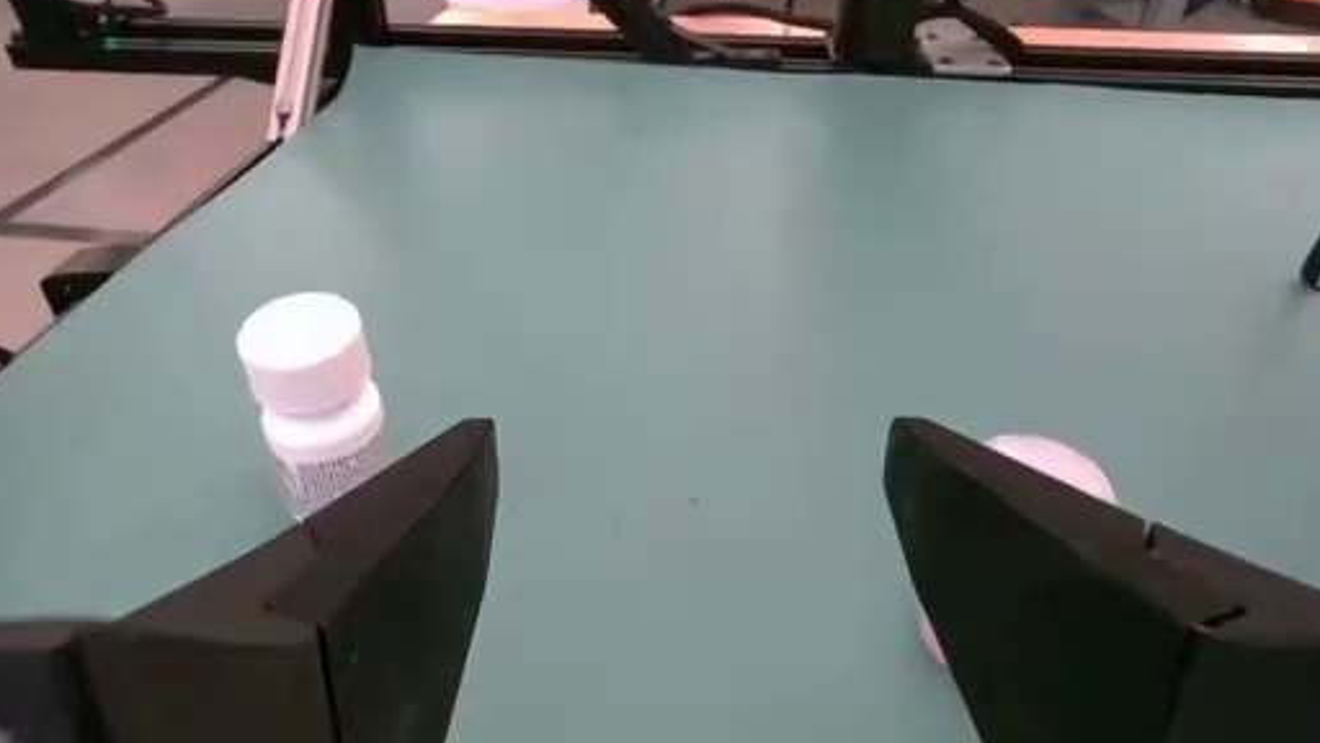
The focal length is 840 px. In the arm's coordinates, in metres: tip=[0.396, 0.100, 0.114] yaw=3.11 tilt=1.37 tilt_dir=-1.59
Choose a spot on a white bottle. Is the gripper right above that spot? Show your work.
White bottle: at (305, 354)
Where the gripper would land: below the image
Gap right in the image ≈ -0.094 m
Gap up in the image ≈ 0.099 m
Image right, in the arm's axes = (cos(yaw), sin(yaw)) = (cos(3.11), sin(3.11)) = (-1.000, 0.032)
Image up, in the arm's axes = (-sin(yaw), cos(yaw)) = (-0.032, -1.000)
Move = gap right * image right + gap up * image up = -0.094 * (-1.000, 0.032) + 0.099 * (-0.032, -1.000) = (0.091, -0.102) m
Target = tip + move = (0.396, 0.100) + (0.091, -0.102) = (0.487, -0.002) m
Distance to move = sqrt(0.091^2 + (-0.102)^2) = 0.137 m
Lined up (within 0.02 m)? 0.137 >= 0.02, so no
